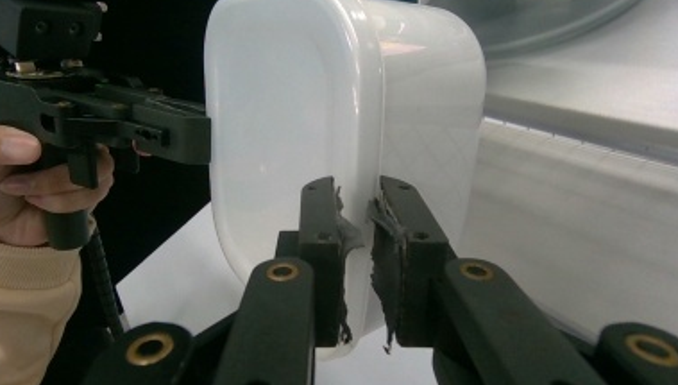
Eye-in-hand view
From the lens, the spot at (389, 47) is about 0.117 m away.
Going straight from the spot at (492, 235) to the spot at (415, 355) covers 0.118 m.
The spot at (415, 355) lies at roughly 0.313 m from the camera.
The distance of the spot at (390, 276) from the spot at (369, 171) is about 0.033 m.
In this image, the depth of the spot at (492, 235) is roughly 0.334 m.
